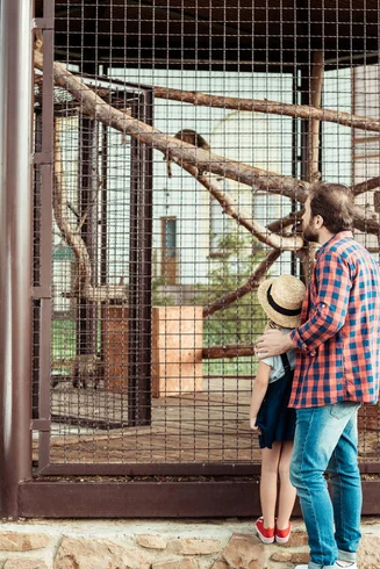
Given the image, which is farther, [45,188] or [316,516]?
[45,188]

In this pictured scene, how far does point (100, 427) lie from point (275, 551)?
88.7 inches

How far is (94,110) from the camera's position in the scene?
5.95m

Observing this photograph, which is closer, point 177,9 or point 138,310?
point 138,310

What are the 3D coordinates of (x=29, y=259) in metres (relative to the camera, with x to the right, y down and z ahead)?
(-0.87, -0.14, 5.05)

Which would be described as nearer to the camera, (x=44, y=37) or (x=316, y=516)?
(x=316, y=516)

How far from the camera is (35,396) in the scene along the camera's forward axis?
23.1ft

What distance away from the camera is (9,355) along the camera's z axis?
16.4 feet

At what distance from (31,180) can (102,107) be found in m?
1.06

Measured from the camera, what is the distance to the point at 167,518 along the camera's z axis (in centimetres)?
504

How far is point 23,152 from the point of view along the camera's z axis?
501 centimetres

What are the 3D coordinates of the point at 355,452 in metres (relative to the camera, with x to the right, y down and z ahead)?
(0.81, 0.83, 4.55)

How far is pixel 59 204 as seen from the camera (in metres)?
6.90

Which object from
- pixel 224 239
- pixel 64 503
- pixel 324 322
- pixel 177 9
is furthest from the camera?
pixel 224 239

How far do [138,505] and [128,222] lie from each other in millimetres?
2796

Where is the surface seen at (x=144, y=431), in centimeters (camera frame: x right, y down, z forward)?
(-33, 108, 676)

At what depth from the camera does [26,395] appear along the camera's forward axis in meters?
5.03

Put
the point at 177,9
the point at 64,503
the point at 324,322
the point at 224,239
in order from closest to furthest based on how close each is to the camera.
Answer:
the point at 324,322 < the point at 64,503 < the point at 177,9 < the point at 224,239

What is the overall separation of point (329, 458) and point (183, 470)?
3.43 ft

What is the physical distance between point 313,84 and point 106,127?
9.28 ft

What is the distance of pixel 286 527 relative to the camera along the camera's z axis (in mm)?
4783

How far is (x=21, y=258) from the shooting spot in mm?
5015

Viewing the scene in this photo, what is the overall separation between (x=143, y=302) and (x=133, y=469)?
6.80 feet
